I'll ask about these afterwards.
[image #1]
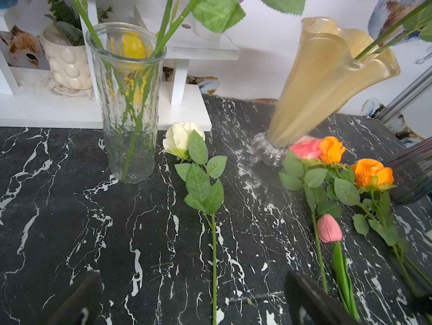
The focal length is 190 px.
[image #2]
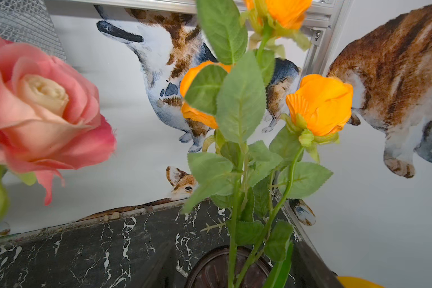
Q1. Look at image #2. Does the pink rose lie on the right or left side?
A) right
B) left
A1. B)

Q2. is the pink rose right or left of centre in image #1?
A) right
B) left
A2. A)

